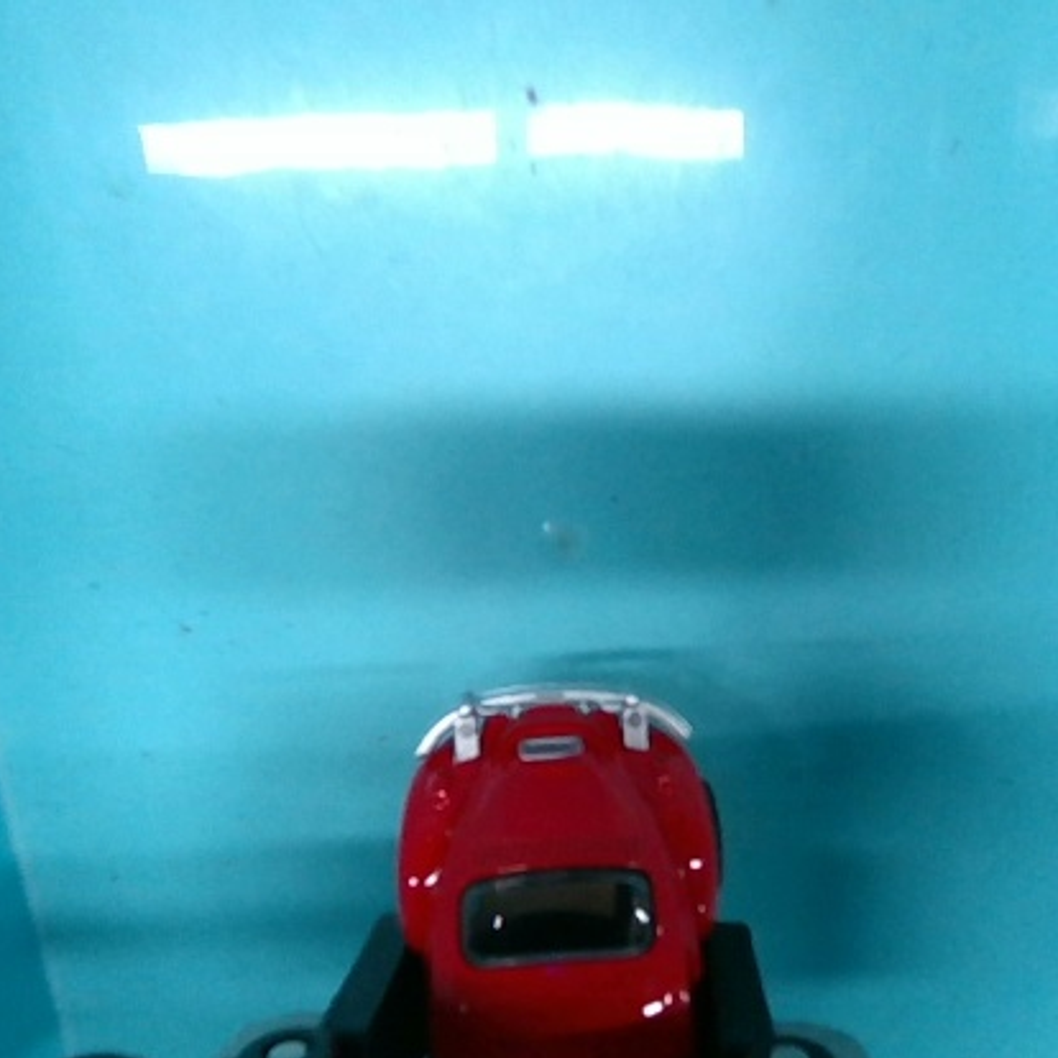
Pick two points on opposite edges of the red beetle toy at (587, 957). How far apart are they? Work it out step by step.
True size: about 3.5 cm
Opposite edges: (422, 957), (698, 957)
Apparent size = 698 - 422 = 276 px
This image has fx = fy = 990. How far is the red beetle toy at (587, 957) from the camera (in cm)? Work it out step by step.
Depth = focal length * true size / apparent size = 990 * 3.5 / 276 = 12.6 cm
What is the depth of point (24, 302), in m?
0.164
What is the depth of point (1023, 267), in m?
0.170
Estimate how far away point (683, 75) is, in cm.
15.9
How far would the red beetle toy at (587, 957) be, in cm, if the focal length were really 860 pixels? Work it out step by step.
Depth = focal length * true size / apparent size = 860 * 3.5 / 276 = 10.9 cm
